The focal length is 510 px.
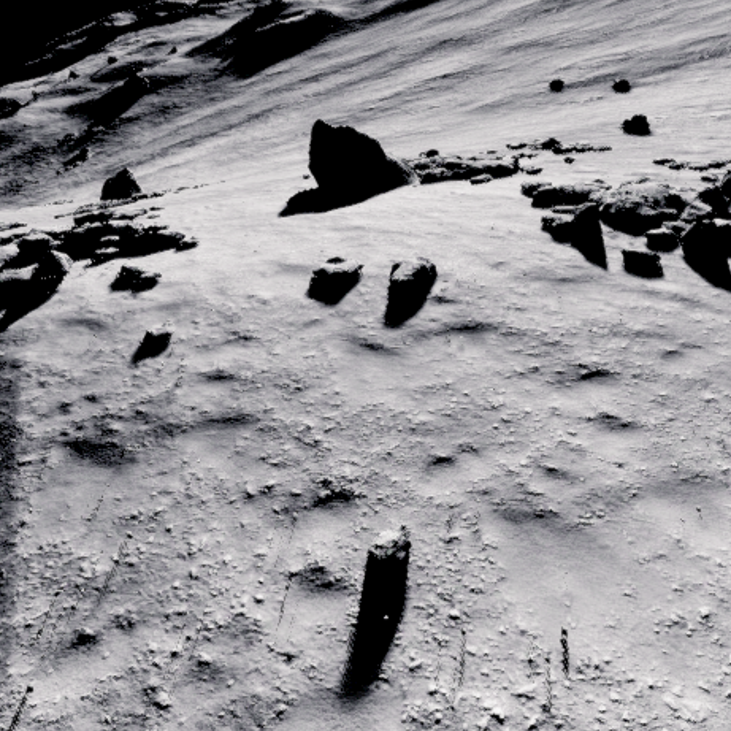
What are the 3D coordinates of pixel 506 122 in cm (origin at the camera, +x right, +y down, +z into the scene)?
(961, -1635, 3404)

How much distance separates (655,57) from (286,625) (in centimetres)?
4772

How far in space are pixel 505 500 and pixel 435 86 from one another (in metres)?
56.8

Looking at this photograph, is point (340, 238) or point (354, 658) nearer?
point (354, 658)

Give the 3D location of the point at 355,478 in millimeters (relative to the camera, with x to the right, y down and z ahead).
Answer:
(-101, 1400, 6282)

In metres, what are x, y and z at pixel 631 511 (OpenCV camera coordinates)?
(2.91, 1.59, 5.32)

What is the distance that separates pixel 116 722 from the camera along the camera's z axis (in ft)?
14.6

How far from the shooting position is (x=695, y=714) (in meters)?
3.78

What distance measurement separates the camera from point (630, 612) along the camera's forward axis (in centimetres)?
448

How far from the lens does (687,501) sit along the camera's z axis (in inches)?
210

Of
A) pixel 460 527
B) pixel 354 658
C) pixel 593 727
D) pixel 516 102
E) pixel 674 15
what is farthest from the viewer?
pixel 674 15

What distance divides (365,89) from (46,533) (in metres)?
69.3

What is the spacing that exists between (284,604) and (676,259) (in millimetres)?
10016

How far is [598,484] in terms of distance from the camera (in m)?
5.66

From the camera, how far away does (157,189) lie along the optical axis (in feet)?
147

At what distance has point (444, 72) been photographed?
189 ft

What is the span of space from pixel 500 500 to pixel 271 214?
42.0ft

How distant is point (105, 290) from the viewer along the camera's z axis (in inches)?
453

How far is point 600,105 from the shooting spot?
3167 cm

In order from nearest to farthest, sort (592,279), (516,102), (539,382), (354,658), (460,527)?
1. (354,658)
2. (460,527)
3. (539,382)
4. (592,279)
5. (516,102)

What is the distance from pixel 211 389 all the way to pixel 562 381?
532 cm

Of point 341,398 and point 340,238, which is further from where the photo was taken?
point 340,238

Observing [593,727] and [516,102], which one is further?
[516,102]
